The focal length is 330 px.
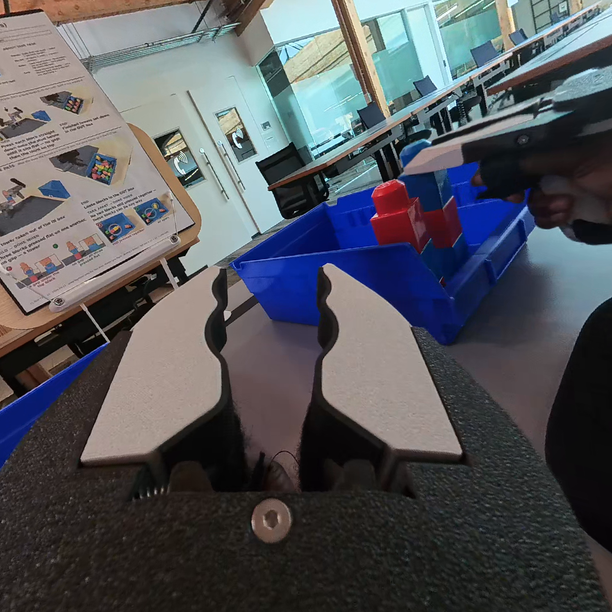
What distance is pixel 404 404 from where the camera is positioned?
75 millimetres

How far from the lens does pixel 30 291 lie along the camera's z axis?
1.380ft

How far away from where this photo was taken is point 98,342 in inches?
71.49

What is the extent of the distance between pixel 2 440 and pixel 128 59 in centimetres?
542.7

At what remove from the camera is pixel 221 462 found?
0.862ft

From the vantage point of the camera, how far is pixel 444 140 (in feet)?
0.95

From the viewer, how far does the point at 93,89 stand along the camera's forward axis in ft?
1.65

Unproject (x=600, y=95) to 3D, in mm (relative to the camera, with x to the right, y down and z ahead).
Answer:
(162, -119, 198)

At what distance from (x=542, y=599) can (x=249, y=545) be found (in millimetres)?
38

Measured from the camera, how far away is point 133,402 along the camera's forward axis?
70 millimetres

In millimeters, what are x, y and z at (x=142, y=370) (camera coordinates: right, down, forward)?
(-40, 15, 77)

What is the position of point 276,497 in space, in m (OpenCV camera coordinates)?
(-0.005, 0.030, 0.054)

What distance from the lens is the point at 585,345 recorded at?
0.21 meters

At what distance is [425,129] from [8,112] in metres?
4.08

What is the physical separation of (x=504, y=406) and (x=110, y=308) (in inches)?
69.83

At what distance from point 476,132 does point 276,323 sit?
1.021 ft

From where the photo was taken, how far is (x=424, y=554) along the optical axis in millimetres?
50

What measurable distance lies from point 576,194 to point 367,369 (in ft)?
0.86
